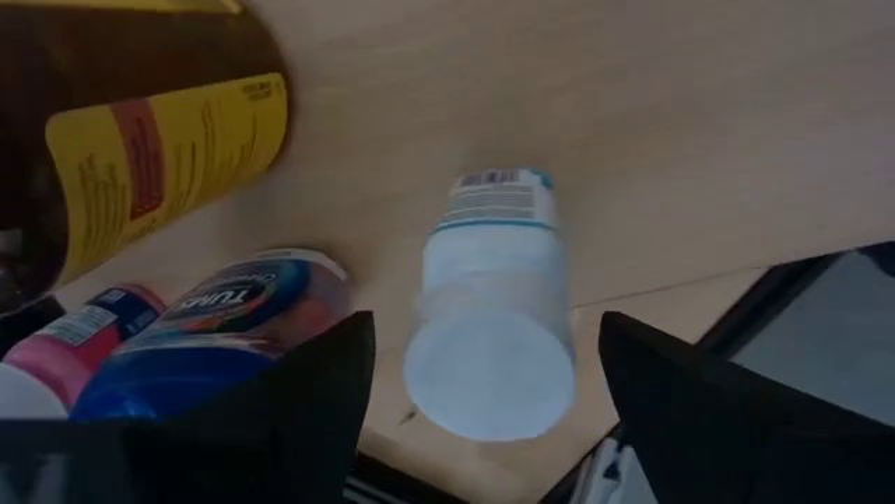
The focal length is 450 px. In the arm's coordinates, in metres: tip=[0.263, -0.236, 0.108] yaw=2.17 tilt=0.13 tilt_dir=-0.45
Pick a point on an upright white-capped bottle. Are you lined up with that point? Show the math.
Upright white-capped bottle: pixel (490, 329)
Where the gripper would land: (492, 335)
Gap right in the picture ≈ 0.000 m
Gap up in the picture ≈ 0.010 m
Picture right, in the arm's axes = (cos(yaw), sin(yaw)) = (cos(2.17), sin(2.17)) = (-0.564, 0.826)
Picture up, in the arm's axes = (-sin(yaw), cos(yaw)) = (-0.826, -0.564)
Move = gap right · picture right + gap up · picture up = 0.000 · (-0.564, 0.826) + 0.010 · (-0.826, -0.564) = (-0.008, -0.006) m
Goal = tip + move = (0.263, -0.236) + (-0.008, -0.006) = (0.255, -0.242) m
Length of the move = √((-0.008)² + (-0.006)²) = 0.010 m
Lined up (within 0.02 m)? 0.010 < 0.02, so yes
